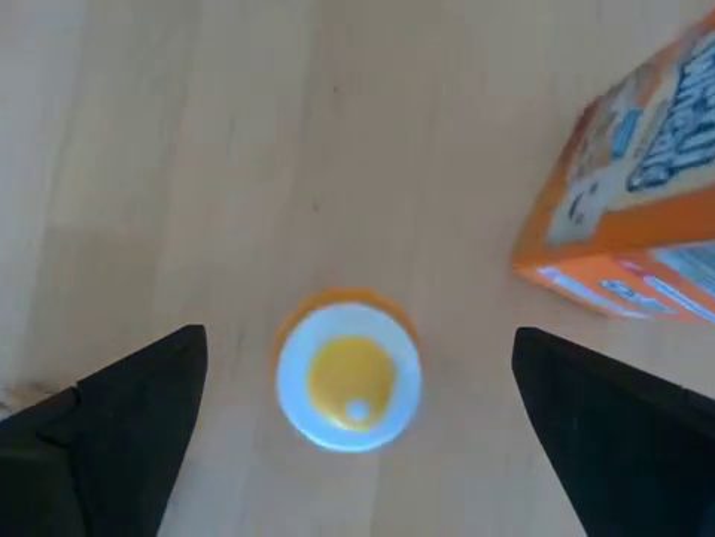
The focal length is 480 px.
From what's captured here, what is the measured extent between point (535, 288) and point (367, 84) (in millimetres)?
102

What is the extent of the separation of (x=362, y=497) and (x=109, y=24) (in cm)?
21.1

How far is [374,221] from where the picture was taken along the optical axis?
0.187 meters

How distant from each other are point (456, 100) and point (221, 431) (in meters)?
0.156

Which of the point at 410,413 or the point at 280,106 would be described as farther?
the point at 280,106

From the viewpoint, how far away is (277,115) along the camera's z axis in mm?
188

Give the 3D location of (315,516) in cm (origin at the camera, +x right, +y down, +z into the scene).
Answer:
(-1.6, 9.2, 17.8)

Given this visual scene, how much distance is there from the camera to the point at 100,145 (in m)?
0.184

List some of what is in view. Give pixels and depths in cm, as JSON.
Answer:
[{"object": "small orange squeeze bottle", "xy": [349, 372], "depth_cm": 8.3}]

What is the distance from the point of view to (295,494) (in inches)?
7.02

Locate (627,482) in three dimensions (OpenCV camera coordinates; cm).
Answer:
(4.1, 3.3, 7.7)

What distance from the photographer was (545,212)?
0.572 ft

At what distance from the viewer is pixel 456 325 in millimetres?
186

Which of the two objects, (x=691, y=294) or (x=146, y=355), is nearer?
(x=146, y=355)

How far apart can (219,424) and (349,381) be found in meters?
0.115

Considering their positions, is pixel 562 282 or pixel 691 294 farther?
pixel 562 282

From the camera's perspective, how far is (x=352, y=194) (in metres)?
0.187

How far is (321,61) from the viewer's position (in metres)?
0.191
